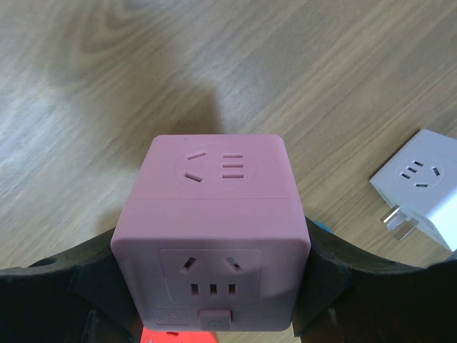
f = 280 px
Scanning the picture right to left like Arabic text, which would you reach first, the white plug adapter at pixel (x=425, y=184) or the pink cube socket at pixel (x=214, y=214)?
The white plug adapter

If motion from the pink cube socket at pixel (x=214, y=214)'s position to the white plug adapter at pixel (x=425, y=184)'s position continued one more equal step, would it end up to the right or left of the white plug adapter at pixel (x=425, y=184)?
Right

